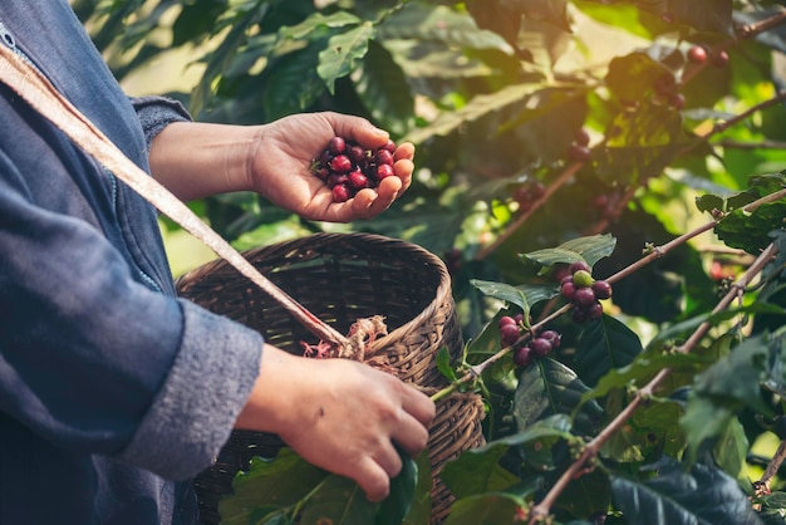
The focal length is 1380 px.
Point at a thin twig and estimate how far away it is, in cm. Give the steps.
Pixel: (643, 392)
Edges: (530, 523), (774, 246)
Size in pixels = √((774 - 530)² + (523 - 246)²) = 369 px
True size ≈ 30.8 cm
Depth = focal length × true size / size in pixels = 1380 × 30.8 / 369 = 115.2 cm
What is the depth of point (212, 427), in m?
1.108
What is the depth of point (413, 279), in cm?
150.2
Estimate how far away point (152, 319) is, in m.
1.101
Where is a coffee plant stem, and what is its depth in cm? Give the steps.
Pixel: (624, 274)
Edges: (431, 397), (785, 196)
Size in pixels = √((785 - 431)² + (397 - 196)²) = 407 px
True size ≈ 37.6 cm
Depth = focal length × true size / size in pixels = 1380 × 37.6 / 407 = 127.5 cm
